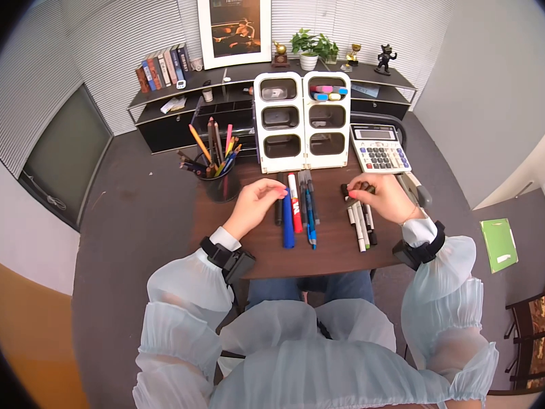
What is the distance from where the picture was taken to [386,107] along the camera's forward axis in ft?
4.158

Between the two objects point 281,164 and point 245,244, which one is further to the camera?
point 281,164

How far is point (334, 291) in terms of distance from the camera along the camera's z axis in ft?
1.950

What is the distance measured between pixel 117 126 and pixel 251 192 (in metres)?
2.120

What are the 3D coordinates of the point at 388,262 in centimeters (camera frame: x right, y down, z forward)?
(24.5, 12.6, 38.3)

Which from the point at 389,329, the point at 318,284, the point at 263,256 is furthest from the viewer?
the point at 318,284

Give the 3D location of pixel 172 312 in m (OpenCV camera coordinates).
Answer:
(-0.161, 0.170, 0.272)

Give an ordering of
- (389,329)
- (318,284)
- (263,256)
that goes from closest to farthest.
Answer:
(263,256) → (389,329) → (318,284)

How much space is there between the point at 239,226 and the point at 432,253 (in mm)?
328

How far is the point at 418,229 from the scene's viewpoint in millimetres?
261

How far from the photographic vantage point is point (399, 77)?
3.757 feet

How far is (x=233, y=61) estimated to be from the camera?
47.21 inches

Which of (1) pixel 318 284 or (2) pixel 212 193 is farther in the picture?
(1) pixel 318 284

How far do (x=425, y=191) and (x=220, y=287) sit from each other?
0.491 metres

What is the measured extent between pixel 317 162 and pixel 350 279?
1.219 ft

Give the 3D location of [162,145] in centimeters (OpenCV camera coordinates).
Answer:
(-86.7, -46.0, 143.7)

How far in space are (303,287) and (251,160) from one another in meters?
0.574

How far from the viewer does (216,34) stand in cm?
104.0

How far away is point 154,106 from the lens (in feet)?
4.085

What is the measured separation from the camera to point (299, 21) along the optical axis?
104.0 cm

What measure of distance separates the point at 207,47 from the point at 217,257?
1447mm

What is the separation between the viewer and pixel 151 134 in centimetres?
139.3
